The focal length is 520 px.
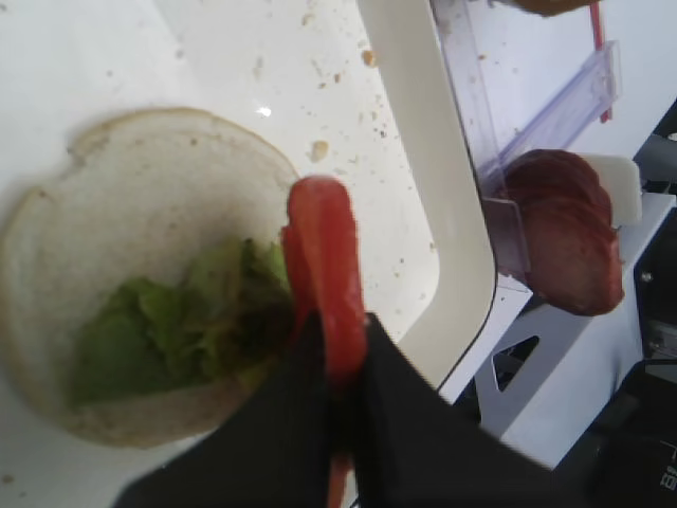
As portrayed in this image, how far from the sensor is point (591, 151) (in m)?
0.340

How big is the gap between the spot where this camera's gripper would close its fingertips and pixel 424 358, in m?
0.112

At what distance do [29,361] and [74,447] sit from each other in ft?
0.115

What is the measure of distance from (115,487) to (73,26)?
0.402 ft

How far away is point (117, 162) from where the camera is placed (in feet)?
0.401

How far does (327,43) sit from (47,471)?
14.8 centimetres

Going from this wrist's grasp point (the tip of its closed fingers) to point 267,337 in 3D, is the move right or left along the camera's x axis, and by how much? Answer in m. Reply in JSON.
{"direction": "left", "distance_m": 0.021}

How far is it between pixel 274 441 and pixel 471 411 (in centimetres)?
41.3

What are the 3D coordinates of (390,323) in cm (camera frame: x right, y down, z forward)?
(2.2, 4.0, 22.3)

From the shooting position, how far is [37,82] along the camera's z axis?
119mm

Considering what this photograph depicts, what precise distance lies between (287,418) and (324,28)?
136mm

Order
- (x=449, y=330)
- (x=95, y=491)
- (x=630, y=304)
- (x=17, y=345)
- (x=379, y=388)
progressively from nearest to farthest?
1. (x=379, y=388)
2. (x=17, y=345)
3. (x=95, y=491)
4. (x=449, y=330)
5. (x=630, y=304)

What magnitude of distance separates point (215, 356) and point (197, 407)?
0.024m

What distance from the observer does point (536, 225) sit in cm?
22.0

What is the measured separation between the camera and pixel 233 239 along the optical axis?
0.141 metres

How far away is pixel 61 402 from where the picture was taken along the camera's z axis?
122 mm

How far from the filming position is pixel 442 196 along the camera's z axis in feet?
0.710

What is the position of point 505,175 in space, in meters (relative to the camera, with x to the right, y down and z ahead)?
(0.075, -0.025, 0.235)

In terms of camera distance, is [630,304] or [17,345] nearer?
[17,345]

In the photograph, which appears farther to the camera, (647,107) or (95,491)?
(647,107)

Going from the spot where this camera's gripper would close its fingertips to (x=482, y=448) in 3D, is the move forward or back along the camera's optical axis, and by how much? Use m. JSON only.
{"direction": "back", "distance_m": 0.057}

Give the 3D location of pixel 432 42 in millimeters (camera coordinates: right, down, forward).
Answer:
(32, -64, 178)

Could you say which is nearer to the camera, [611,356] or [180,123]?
[180,123]

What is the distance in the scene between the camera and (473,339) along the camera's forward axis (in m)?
0.226

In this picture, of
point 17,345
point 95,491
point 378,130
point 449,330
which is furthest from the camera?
point 449,330

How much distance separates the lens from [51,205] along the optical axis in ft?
0.374

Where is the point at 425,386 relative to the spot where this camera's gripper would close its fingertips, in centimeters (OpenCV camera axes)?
(1.3, -0.3, -3.8)
